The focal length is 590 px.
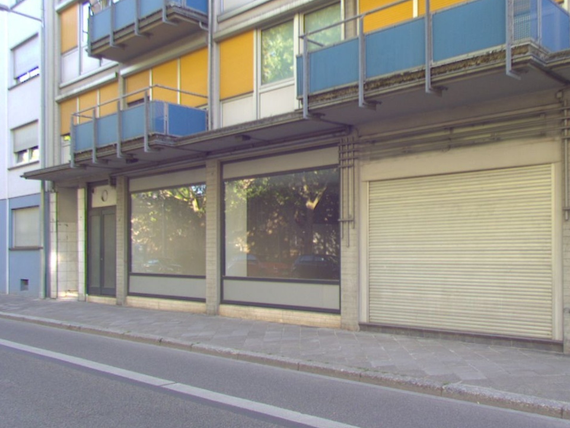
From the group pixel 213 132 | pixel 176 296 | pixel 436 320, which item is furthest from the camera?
pixel 176 296

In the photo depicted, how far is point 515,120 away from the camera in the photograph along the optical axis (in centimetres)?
842

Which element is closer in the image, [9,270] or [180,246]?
[180,246]

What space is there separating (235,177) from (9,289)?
12.8 metres

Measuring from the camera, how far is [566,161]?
780 cm

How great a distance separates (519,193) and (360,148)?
290 cm

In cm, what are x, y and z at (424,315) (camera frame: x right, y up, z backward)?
(227, -160, -941)

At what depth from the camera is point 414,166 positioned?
9645 mm

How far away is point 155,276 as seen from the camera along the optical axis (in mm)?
14975

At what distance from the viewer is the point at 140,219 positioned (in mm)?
16435

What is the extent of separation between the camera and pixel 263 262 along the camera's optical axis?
19.5 metres

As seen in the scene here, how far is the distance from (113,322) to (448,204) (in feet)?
25.6

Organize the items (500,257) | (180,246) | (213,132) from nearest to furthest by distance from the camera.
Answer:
(500,257), (213,132), (180,246)

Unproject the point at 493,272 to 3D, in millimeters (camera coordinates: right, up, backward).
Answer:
(3119, -852, -8610)

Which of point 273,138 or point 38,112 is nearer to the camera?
point 273,138

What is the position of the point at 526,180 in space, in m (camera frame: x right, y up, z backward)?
(3.48, 0.48, -8.30)

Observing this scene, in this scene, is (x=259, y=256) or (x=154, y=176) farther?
(x=259, y=256)

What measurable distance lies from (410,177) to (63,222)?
13.1 meters

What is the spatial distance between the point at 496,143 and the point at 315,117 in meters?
2.83

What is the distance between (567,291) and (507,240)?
43.8 inches

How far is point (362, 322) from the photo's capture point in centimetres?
1028

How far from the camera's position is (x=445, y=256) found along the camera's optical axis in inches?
361

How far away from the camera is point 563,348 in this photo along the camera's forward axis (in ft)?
25.3
